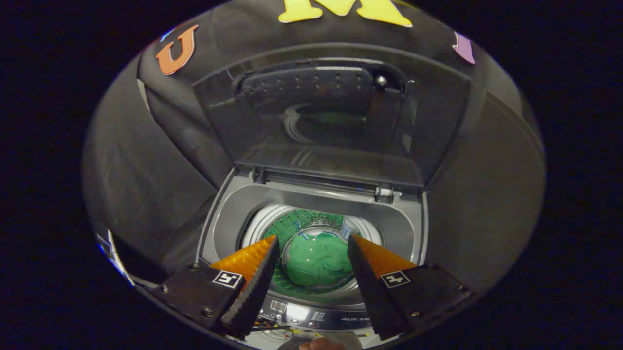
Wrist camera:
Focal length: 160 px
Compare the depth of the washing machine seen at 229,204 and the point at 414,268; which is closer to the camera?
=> point at 414,268
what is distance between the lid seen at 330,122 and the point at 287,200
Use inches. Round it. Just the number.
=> 7
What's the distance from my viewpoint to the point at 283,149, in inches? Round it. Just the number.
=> 9
